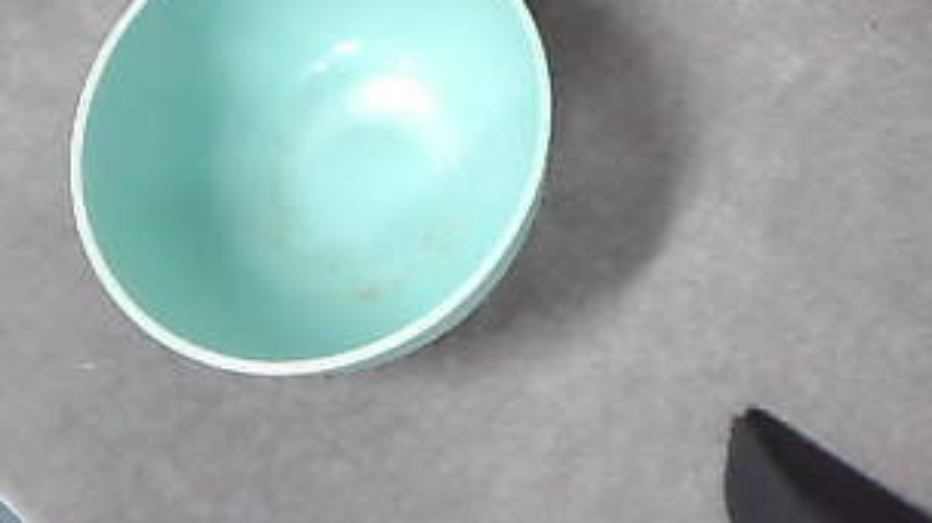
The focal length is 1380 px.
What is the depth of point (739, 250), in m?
0.34
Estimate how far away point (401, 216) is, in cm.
37.0
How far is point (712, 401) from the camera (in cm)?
33.1
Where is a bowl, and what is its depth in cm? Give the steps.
Pixel: (315, 109)
Endpoints: (72, 138), (549, 138)
Span in pixels = 549 - 72 = 477 px
Physical span: about 12.1 cm
Depth = focal length * physical span / span in pixels = 1380 * 12.1 / 477 = 35.0 cm
